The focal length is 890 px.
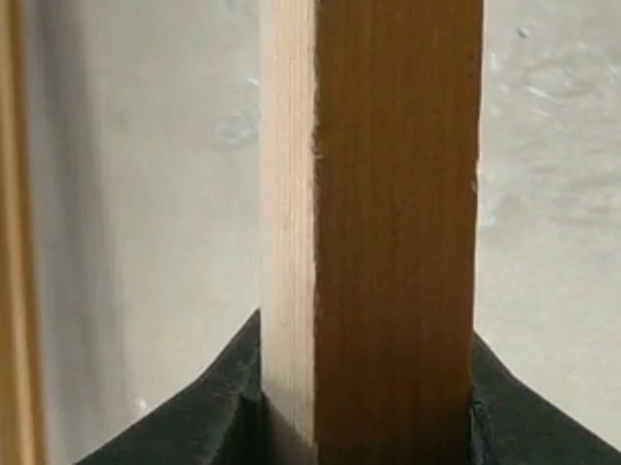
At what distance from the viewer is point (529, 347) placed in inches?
12.58

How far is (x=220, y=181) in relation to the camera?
370 mm

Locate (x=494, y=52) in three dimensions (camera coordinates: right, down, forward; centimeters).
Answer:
(6.3, -6.1, 29.8)

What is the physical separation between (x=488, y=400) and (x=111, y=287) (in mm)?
338

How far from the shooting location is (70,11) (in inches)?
15.22

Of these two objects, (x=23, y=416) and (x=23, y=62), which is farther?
(x=23, y=416)

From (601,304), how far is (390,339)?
0.229 metres

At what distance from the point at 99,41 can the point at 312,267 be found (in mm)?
320

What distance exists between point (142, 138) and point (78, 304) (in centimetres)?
9.6

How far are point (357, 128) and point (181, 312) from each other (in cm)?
32.2

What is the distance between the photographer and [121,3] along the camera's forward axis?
37.2 cm

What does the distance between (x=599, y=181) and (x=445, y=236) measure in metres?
0.216

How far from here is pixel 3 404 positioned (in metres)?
0.441

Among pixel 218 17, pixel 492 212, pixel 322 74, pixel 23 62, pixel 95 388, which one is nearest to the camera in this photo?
pixel 322 74

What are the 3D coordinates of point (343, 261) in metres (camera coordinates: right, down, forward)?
(0.003, 0.003, 0.089)

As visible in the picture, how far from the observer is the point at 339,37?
3.34 inches

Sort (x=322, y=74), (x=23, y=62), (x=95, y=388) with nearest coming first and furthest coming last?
(x=322, y=74) → (x=23, y=62) → (x=95, y=388)

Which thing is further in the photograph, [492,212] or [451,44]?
[492,212]

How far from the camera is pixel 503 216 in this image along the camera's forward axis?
0.312 meters

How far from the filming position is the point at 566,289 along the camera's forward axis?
12.08 inches

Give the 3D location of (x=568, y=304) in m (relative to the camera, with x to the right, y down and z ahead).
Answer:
(0.091, 0.025, 0.308)

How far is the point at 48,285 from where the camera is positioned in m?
0.439

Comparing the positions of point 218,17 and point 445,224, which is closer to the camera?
point 445,224
